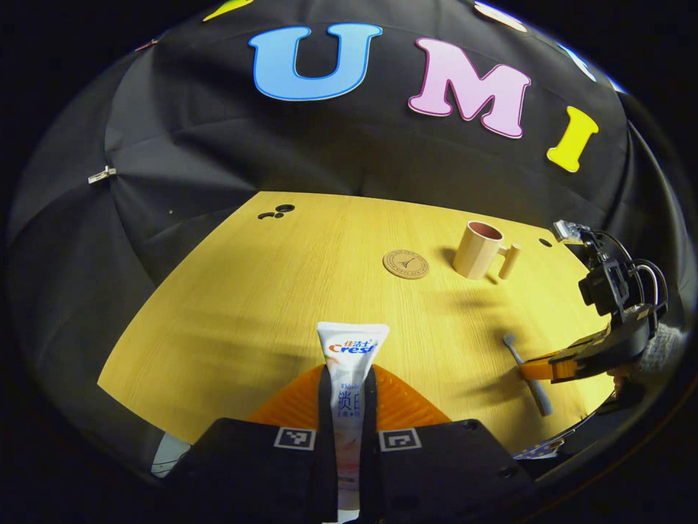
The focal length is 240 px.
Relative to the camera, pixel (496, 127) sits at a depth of 0.448 m.
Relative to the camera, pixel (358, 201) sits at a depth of 0.712 m.
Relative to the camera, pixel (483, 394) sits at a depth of 0.224 m.
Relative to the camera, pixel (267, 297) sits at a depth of 0.352 m.
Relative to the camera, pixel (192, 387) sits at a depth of 0.204 m.
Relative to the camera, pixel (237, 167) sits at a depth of 0.612 m.
